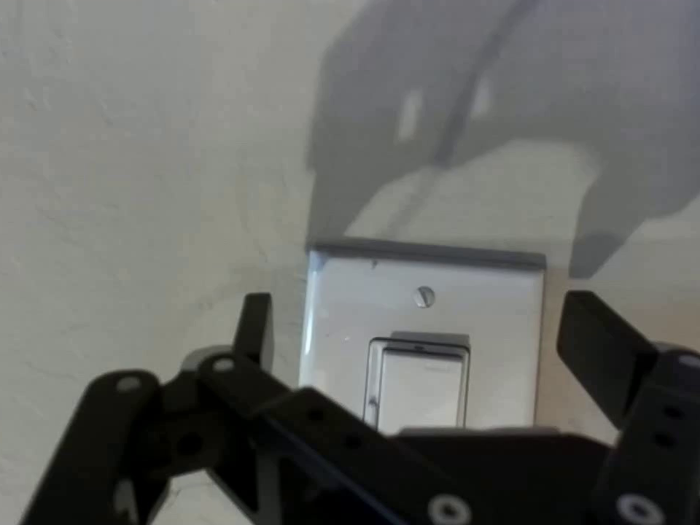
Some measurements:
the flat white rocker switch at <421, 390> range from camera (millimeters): 173
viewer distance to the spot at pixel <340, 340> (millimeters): 178
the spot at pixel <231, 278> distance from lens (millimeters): 186
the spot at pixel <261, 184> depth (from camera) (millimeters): 186
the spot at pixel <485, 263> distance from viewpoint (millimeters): 181
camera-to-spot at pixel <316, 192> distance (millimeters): 186
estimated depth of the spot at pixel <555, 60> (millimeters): 185
